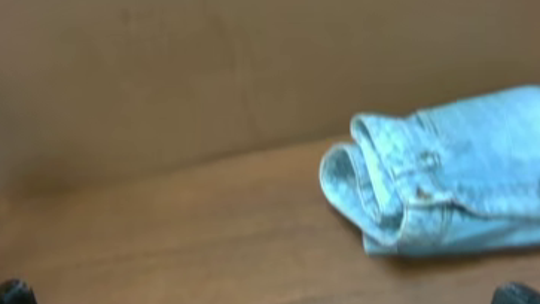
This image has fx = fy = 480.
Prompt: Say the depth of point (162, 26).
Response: 58.5 centimetres

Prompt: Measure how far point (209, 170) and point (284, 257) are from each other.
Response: 21.2 centimetres

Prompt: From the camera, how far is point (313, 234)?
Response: 57.0 centimetres

